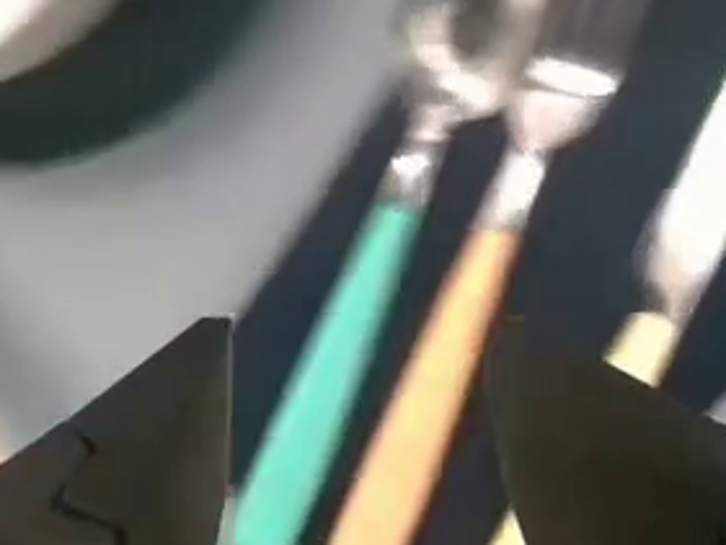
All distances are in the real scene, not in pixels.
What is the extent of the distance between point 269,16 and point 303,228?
0.066 m

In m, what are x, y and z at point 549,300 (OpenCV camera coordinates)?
(0.048, 0.007, 0.229)

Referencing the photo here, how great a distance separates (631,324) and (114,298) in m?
0.154

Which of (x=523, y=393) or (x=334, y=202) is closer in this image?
(x=523, y=393)

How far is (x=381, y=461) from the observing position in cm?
23.6

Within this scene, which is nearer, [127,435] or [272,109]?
[127,435]

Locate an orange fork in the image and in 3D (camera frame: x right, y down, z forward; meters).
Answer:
(499, 251), at (0.036, -0.006, 0.229)

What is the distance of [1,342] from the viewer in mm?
274

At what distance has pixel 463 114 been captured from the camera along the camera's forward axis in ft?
0.772

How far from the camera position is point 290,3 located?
251 mm

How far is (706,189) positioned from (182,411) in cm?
17.8

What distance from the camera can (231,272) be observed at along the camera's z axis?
10.17 inches

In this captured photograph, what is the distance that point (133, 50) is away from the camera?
0.262 m

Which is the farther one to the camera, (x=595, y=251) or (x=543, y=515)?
(x=595, y=251)

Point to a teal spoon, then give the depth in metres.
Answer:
(394,213), 0.238 metres

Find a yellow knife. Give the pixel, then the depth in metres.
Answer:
[691,251], 0.220 metres

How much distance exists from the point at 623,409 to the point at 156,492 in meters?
0.043

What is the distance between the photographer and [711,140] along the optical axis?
21.8 centimetres

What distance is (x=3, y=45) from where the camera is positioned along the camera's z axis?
0.626ft

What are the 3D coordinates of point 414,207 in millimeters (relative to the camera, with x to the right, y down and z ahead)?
(14, -18, 237)
